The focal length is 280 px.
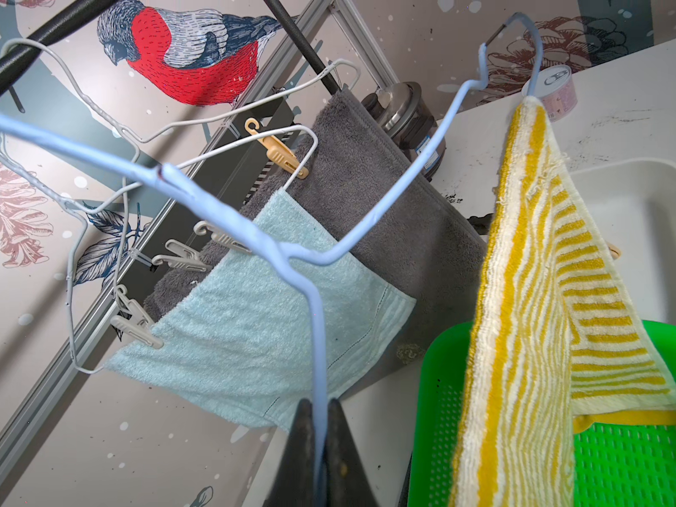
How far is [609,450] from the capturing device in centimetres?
32.2

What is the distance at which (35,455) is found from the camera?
40.8 centimetres

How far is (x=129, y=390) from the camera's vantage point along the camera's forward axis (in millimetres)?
489

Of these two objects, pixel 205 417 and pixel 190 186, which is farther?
pixel 205 417

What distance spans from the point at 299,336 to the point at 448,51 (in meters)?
0.748

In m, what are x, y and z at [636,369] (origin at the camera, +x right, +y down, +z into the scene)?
(0.250, 0.091, 0.261)

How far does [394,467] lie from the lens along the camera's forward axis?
1.453 feet

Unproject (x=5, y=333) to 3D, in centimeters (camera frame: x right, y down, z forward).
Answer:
(-48.9, 11.1, 38.5)

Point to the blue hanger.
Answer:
[222, 211]

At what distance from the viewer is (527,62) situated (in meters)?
0.681

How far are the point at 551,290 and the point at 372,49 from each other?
0.804m

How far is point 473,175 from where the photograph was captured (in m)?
0.644

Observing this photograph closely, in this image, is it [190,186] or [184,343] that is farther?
[184,343]

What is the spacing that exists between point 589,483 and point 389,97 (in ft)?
2.217

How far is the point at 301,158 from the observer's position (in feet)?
0.956

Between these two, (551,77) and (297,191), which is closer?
(297,191)

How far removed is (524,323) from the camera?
0.163m

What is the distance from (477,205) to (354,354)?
0.388m
